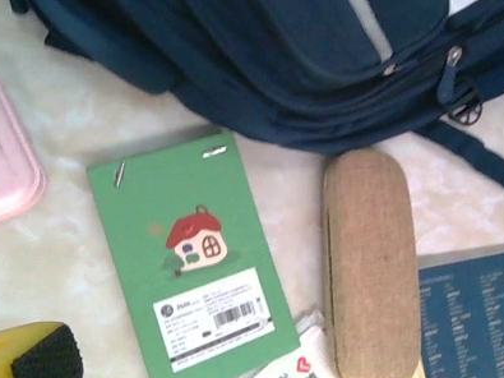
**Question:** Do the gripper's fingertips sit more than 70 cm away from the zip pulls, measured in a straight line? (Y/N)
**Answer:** N.

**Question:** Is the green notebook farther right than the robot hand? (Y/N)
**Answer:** N.

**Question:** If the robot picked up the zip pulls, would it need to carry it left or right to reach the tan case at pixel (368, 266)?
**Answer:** left

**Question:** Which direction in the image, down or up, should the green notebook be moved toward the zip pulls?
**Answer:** up

